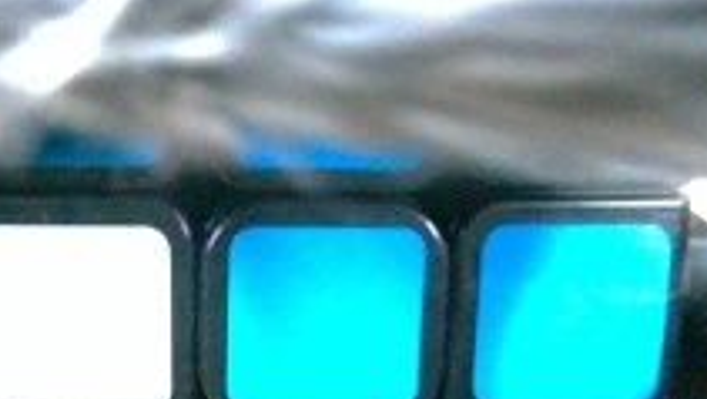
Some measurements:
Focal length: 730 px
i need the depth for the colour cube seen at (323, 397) 7.1 centimetres
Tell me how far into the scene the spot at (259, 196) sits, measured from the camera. 7.0 centimetres
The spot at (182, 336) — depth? 6.9 centimetres
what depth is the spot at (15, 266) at 6.5 centimetres
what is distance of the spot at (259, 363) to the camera 7.0 centimetres
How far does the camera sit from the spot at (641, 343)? 7.5 centimetres
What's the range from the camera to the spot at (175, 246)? 6.8 centimetres
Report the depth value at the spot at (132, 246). 6.7 centimetres
